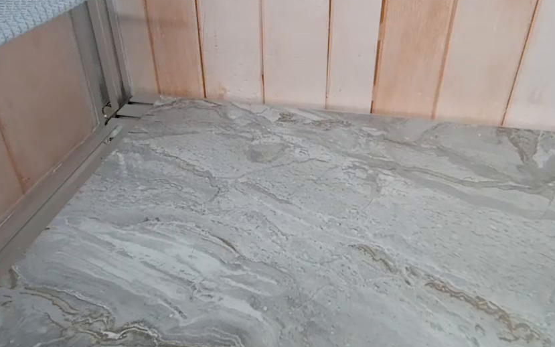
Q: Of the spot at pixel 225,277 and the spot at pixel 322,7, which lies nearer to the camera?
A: The spot at pixel 225,277 is in front.
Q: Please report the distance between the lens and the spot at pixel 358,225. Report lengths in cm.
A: I'd estimate 31.8cm.
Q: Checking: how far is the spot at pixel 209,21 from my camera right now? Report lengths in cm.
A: 48.1cm from the camera.
